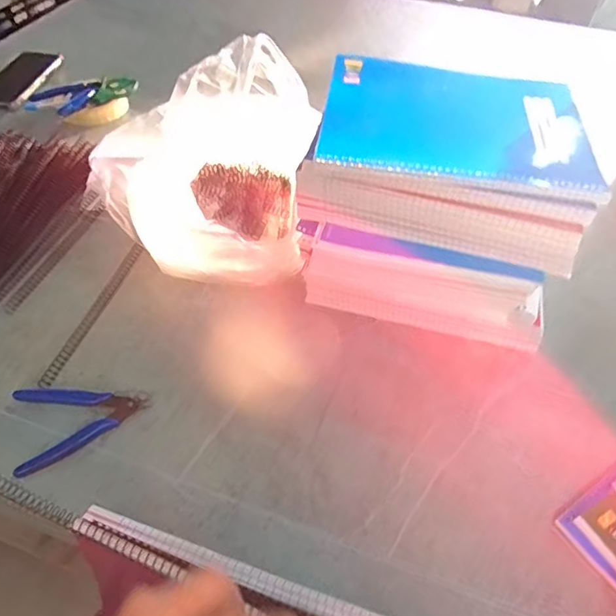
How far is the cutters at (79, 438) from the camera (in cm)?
46.3
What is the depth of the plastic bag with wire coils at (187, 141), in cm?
60.4
